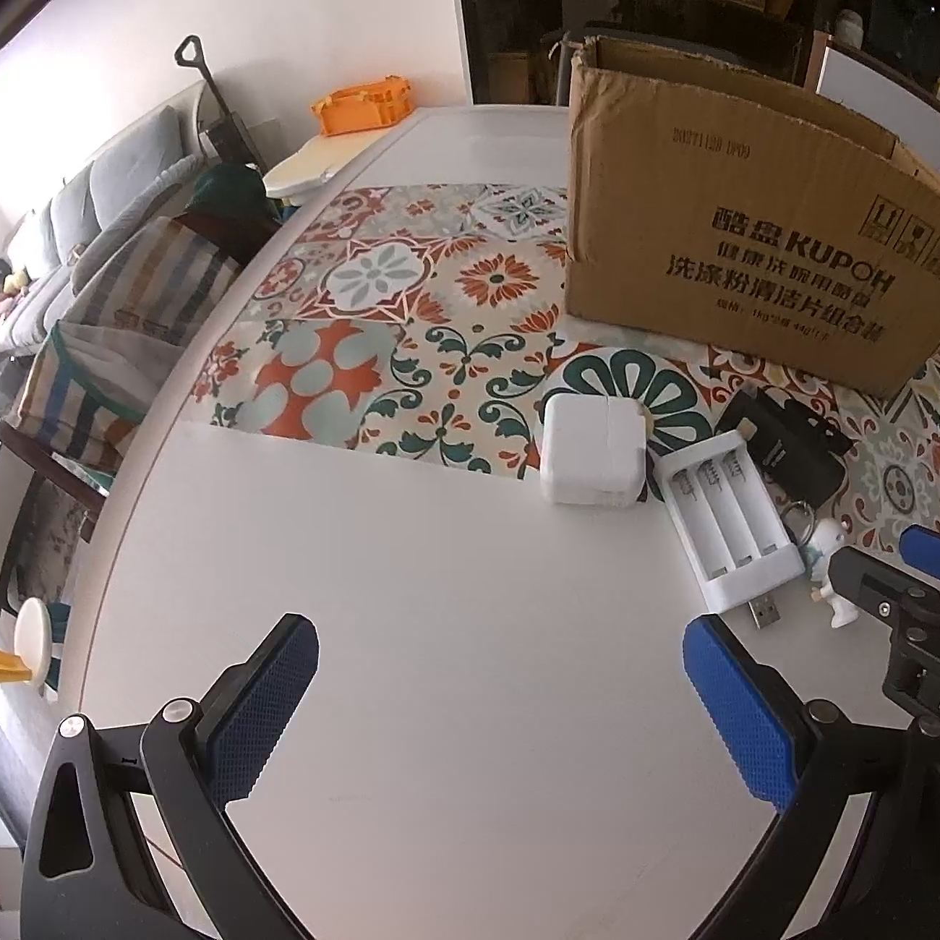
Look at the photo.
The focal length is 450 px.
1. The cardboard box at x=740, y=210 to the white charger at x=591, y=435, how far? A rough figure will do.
13 centimetres
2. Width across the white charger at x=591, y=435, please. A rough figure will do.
4 centimetres
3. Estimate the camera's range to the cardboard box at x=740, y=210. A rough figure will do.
15 centimetres
